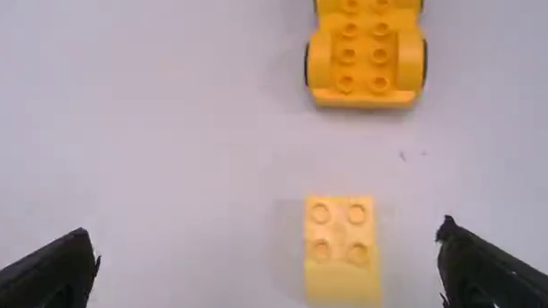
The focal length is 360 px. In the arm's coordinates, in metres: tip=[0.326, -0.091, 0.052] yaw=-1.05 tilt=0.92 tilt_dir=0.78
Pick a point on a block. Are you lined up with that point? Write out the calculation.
Block: pixel (341, 252)
Where the gripper would land if lowered vertically: (318, 257)
Error right in the picture ≈ 0.010 m
Error up in the picture ≈ 0.002 m
Picture right, in the arm's axes = (cos(yaw), sin(yaw)) = (cos(-1.05), sin(-1.05)) = (0.498, -0.867)
Picture up, in the arm's axes = (-sin(yaw), cos(yaw)) = (0.867, 0.498)
Move = error right × picture right + error up × picture up = 0.010 × (0.498, -0.867) + 0.002 × (0.867, 0.498) = (0.007, -0.008) m
Goal = tip + move = (0.326, -0.091) + (0.007, -0.008) = (0.333, -0.099) m
Length of the move = √(0.007² + (-0.008)²) = 0.011 m
Lined up (within 0.02 m)? 0.011 < 0.02, so yes
